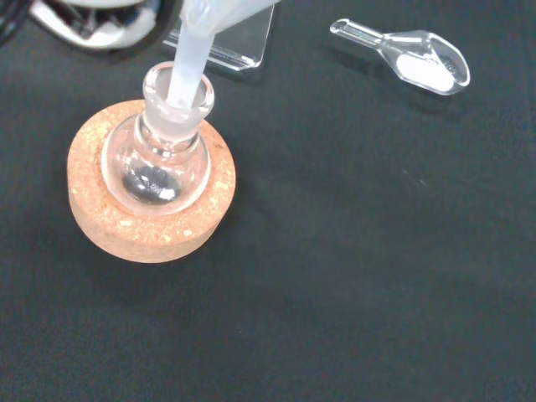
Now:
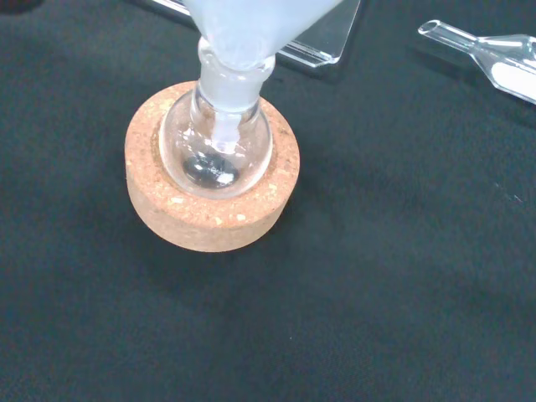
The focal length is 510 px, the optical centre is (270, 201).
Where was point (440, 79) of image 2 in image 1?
[352, 75]
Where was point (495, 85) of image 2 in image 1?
[400, 77]
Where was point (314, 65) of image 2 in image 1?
[237, 69]
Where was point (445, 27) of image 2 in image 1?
[354, 25]
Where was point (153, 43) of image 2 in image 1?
[78, 56]
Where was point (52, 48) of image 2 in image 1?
out of view
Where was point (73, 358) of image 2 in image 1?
[41, 379]
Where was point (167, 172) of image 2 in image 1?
[112, 194]
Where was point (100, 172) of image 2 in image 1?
[42, 196]
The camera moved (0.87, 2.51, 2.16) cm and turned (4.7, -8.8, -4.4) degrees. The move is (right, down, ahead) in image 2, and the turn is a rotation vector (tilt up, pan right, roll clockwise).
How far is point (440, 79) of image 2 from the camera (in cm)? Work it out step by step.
Same point in image 1: (352, 75)
Lens distortion: small
Without the rotation = (352, 75) rotated by (-4.7, 8.8, 4.4) degrees = (441, 124)
Parallax in y = 124 - 79 = 45 px
Pixels from centre = 124 - 201 = -77 px
Depth = (focal length · move down - pixels from centre · move ahead) / parallax = (510 · 2.51 - (-77) · 2.16) / 45 = (1280.1 - (-166.32)) / 45 = 1446.42 / 45 = 32.1 cm
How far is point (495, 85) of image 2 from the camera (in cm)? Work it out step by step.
Same point in image 1: (400, 77)
Lens distortion: small
Without the rotation = (400, 77) rotated by (-4.7, 8.8, 4.4) degrees = (493, 129)
Parallax in y = 129 - 85 = 44 px
Pixels from centre = 129 - 201 = -72 px
Depth = (focal length · move down - pixels from centre · move ahead) / parallax = (510 · 2.51 - (-72) · 2.16) / 44 = (1280.1 - (-155.52)) / 44 = 1435.62 / 44 = 32.6 cm
